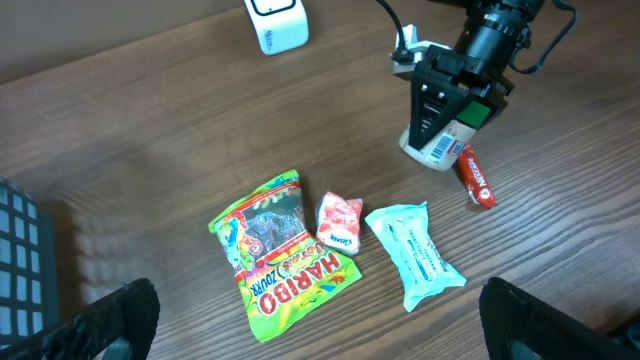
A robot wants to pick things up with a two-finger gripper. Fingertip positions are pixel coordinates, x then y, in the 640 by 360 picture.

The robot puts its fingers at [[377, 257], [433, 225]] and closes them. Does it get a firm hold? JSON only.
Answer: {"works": true}

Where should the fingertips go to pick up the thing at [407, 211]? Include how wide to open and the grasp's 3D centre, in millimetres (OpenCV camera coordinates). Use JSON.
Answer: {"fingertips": [[374, 254], [434, 239]], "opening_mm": 80, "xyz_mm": [107, 84, 415]}

